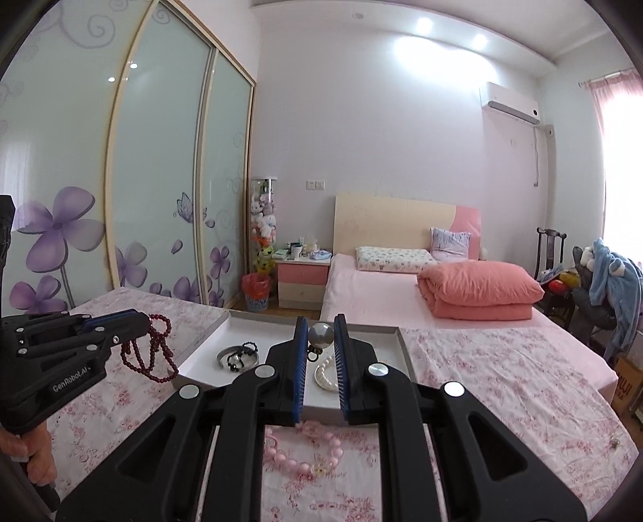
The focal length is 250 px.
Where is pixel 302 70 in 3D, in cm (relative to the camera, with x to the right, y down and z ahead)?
(-19.3, -196.3, 199.7)

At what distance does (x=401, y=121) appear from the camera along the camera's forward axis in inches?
80.39

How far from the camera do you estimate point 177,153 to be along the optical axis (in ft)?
4.075

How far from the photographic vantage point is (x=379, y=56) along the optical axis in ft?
6.156

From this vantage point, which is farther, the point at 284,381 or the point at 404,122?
the point at 404,122

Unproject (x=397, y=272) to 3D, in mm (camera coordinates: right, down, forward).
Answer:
(583, 90, 1843)

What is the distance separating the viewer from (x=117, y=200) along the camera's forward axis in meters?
0.836

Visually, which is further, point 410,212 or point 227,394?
point 410,212

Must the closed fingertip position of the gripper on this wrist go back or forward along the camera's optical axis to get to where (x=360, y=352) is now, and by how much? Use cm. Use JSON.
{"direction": "back", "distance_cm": 4.0}

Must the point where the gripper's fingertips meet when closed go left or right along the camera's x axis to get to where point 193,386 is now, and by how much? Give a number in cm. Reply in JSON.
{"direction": "left", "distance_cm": 4.3}

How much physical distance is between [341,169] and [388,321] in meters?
1.577

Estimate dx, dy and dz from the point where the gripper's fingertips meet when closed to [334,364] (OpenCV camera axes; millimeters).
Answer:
(19, 124, 232)

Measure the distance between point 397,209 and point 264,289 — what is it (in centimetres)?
138.6

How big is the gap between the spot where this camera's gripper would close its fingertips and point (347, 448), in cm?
18.6

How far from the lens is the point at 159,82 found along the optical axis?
2.905 feet

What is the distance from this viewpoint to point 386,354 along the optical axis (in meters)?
0.387

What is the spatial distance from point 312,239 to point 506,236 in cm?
212.7

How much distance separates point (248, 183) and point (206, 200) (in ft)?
2.467

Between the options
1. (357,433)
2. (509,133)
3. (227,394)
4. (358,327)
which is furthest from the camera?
(509,133)

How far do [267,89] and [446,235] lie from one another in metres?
2.294

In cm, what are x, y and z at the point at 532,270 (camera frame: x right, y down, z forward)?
(256.0, 11.4, 218.8)

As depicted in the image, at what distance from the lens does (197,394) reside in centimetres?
6.3

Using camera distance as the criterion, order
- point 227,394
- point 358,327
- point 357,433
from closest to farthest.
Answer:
1. point 227,394
2. point 357,433
3. point 358,327

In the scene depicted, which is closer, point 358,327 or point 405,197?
point 358,327

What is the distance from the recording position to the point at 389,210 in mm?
2186

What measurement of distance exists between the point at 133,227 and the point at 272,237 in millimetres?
1386

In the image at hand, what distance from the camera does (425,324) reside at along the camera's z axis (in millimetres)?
1097
